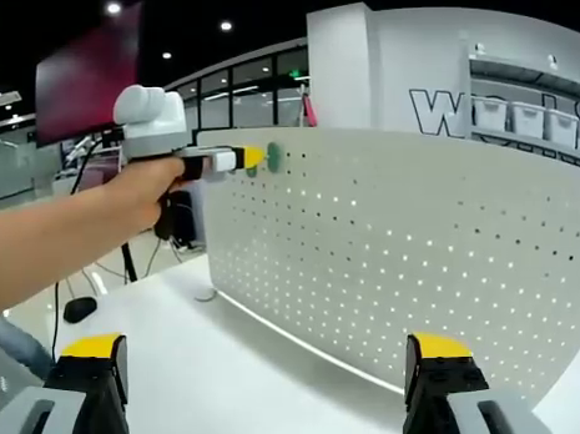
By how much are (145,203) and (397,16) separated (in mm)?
3034

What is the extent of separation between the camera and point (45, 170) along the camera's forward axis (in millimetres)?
3666

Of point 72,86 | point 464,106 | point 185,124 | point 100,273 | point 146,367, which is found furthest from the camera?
point 100,273

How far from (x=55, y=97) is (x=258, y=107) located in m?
3.795

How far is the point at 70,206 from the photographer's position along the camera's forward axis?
173 millimetres

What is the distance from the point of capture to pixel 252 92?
407.8cm

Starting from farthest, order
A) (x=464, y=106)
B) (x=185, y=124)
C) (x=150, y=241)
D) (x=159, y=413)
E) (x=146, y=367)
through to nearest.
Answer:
(x=150, y=241) → (x=464, y=106) → (x=146, y=367) → (x=159, y=413) → (x=185, y=124)

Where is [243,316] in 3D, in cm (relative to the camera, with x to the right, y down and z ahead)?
(-9.4, 20.9, 52.2)

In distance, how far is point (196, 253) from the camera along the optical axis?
2.476 meters

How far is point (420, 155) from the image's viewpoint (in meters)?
0.249

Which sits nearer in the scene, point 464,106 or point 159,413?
point 159,413

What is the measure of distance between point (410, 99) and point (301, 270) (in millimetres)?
2530

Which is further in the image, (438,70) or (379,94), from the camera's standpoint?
(379,94)

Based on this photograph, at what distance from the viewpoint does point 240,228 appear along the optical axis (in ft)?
1.568

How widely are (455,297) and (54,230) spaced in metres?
0.416

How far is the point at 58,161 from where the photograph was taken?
12.576 ft

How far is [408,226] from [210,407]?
36.9cm

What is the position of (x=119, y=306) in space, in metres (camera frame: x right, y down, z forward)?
(-0.399, 0.214, 0.502)

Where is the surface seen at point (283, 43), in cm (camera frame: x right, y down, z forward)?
(-3.7, -263.7, 337.4)

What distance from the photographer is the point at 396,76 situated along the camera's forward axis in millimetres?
2262

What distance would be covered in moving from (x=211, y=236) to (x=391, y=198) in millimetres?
395

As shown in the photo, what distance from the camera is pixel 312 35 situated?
2.410m

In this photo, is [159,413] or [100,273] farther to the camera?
[100,273]
